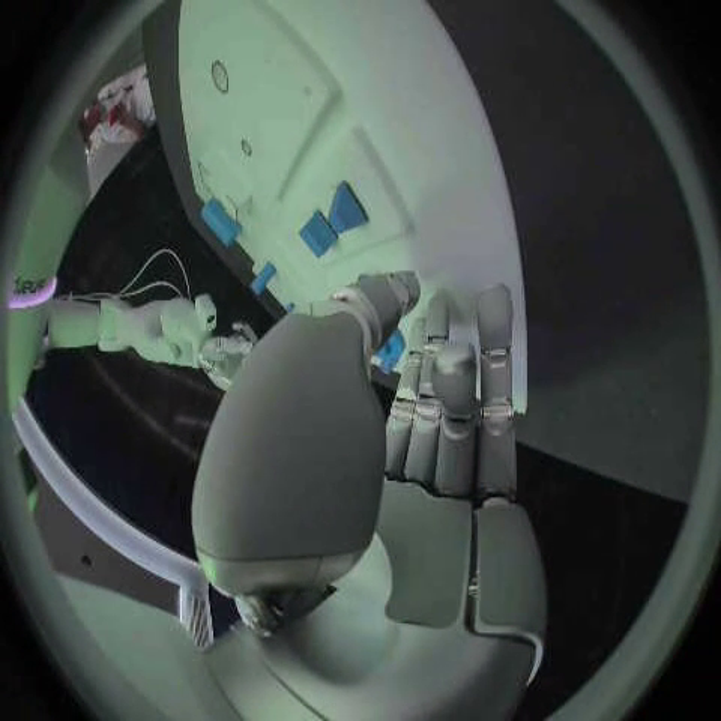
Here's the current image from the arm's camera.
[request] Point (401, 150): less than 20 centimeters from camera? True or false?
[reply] True
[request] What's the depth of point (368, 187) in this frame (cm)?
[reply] 9.4 centimeters
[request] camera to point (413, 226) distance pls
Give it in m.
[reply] 0.105 meters
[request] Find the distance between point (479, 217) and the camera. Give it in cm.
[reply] 7.9 centimeters
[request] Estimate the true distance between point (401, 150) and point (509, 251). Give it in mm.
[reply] 67 millimeters
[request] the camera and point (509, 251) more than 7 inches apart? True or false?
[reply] False
